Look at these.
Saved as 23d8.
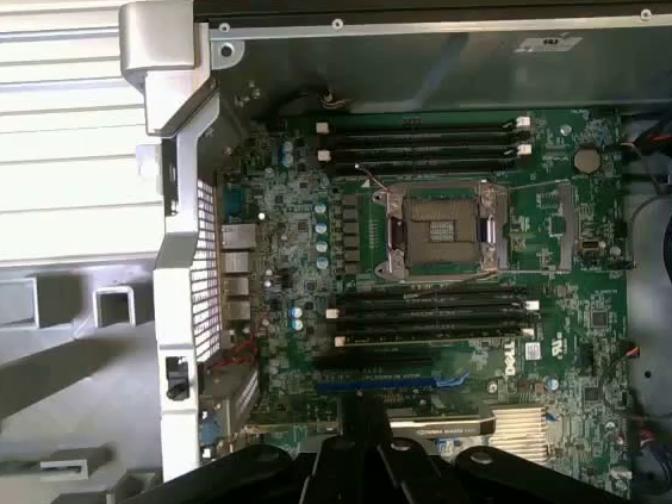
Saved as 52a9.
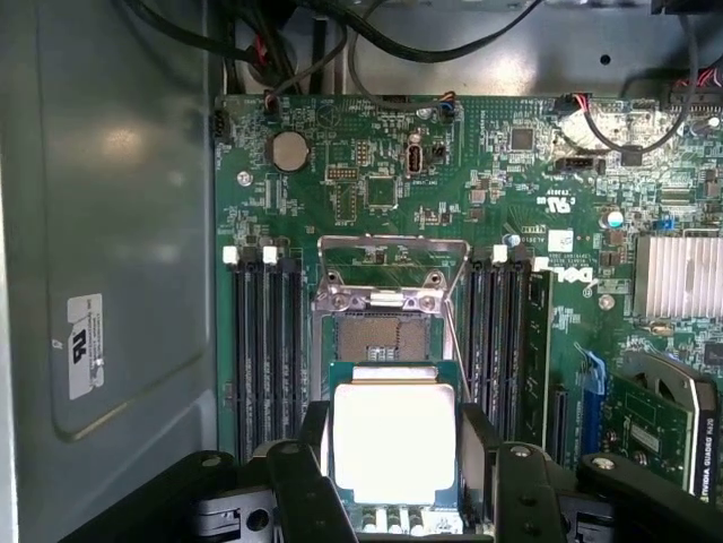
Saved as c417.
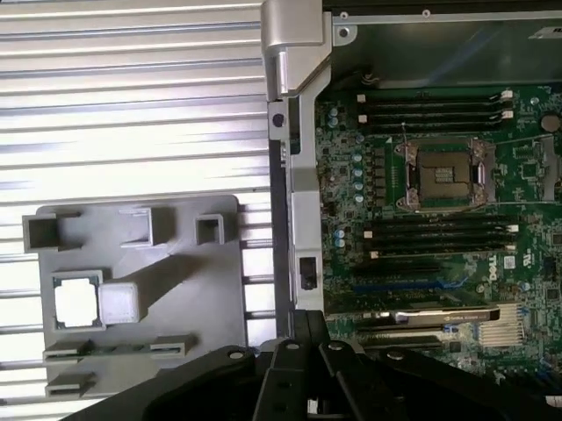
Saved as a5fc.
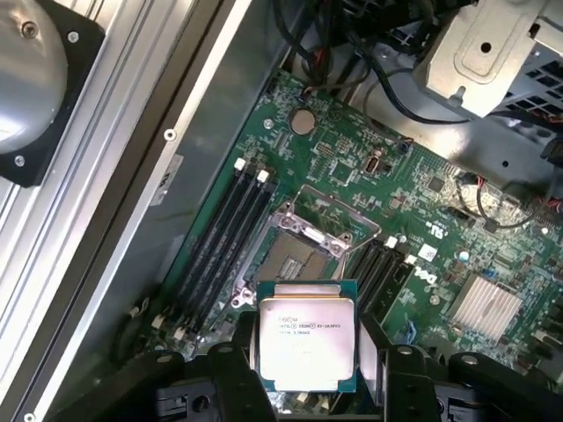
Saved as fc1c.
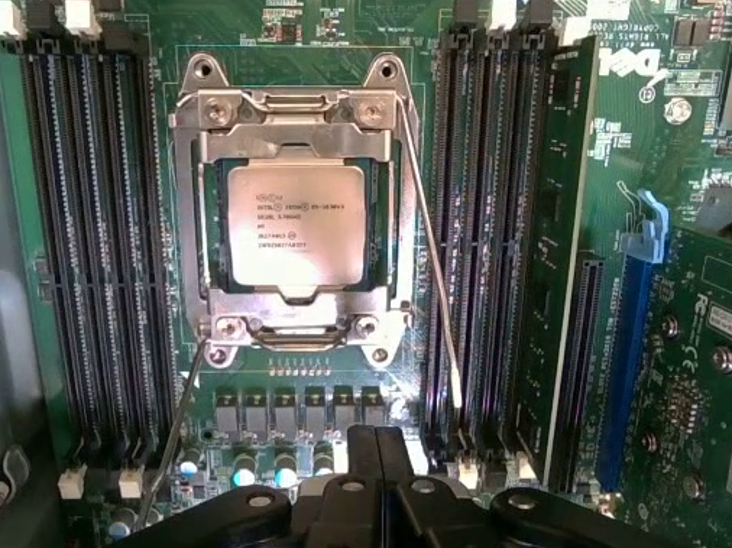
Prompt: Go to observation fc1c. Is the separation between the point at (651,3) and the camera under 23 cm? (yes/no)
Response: Yes

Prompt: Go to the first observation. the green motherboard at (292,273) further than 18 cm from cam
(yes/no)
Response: Yes

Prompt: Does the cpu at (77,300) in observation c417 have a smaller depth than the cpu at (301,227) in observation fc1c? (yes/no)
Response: No

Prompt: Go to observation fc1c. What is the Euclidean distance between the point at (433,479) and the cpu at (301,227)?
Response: 9.2 cm

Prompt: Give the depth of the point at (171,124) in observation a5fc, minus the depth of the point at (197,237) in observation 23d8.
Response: -7.9 cm

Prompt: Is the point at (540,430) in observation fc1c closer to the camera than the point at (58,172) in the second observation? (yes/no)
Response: No

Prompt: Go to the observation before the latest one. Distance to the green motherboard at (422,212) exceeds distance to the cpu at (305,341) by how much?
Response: 15.1 cm

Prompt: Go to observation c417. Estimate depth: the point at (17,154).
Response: 37.1 cm

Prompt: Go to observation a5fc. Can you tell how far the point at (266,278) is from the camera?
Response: 29.6 cm

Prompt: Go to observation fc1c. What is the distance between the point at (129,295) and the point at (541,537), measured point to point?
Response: 14.5 cm

